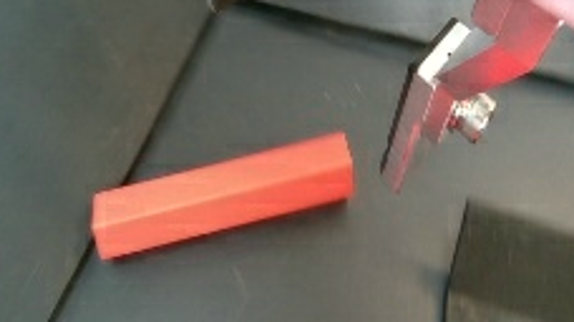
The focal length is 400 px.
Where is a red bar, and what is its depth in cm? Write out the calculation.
Location: (310, 174)
Edges: (95, 228), (351, 164)
Size in the image = √((351 - 95)² + (228 - 164)²) = 264 px
Physical size ≈ 14.7 cm
Distance from the camera = focal length · physical size / size in the image = 400 · 14.7 / 264 = 22.3 cm
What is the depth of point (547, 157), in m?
0.263
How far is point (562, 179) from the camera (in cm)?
25.5
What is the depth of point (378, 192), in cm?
25.5
